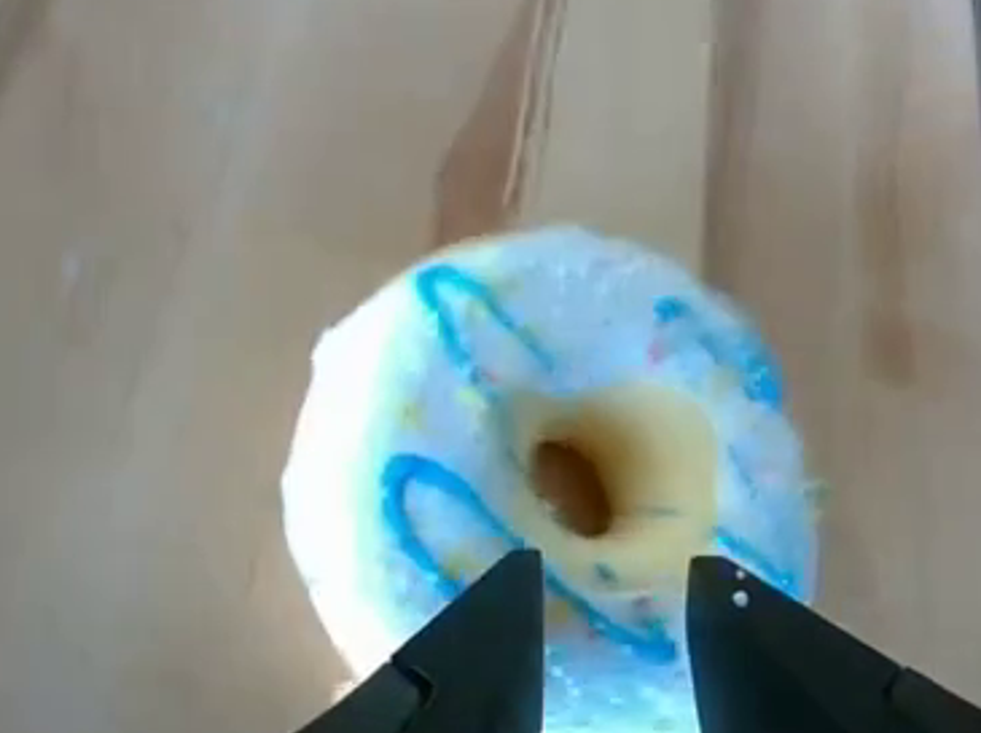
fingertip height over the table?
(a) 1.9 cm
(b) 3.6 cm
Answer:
b
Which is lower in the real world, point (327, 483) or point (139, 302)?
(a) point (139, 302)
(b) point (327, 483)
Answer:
a
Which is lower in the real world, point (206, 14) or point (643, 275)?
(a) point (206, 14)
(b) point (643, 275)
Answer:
a
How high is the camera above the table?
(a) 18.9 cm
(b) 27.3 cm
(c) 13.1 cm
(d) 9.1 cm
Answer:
c
